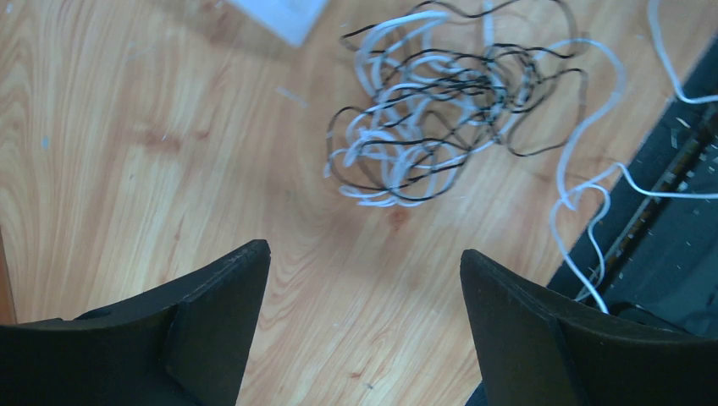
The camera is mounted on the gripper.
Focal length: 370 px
Question: Distance of the point at (352, 231) from camera < 0.39 m? Reply YES or NO.
Answer: YES

Question: How far is the point at (346, 276) from where the picture was taken, in metres?
Answer: 0.261 m

Question: If I'm looking through this camera, how far away is the point at (577, 100), in metres?
Answer: 0.223 m

Question: From where this photo was taken, how far away is the point at (234, 161), in metres?
Answer: 0.244 m

Question: Estimate how far from the lens the point at (352, 191) is. Use metres.
Answer: 0.245 m

Question: What distance is the point at (411, 57) from the camera at, in metres?
Answer: 0.222 m

